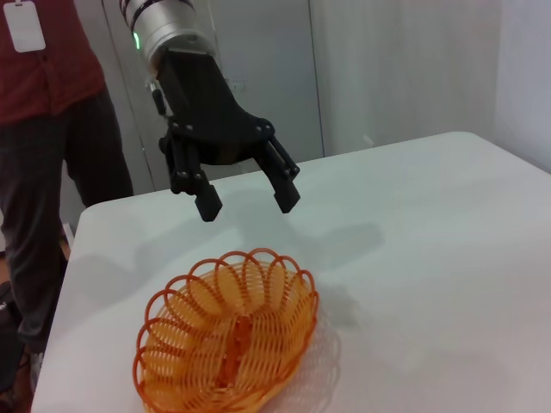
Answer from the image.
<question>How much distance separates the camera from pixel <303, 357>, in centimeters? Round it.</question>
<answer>Around 44 cm.</answer>
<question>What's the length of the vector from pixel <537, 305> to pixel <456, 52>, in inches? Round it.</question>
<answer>Around 26 in.</answer>
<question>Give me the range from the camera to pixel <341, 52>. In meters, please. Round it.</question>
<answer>Around 1.66 m.</answer>
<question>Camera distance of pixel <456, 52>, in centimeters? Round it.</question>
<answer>Around 101 cm.</answer>
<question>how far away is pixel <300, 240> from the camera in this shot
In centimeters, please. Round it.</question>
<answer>Around 60 cm.</answer>
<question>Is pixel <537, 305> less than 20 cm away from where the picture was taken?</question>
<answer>No.</answer>
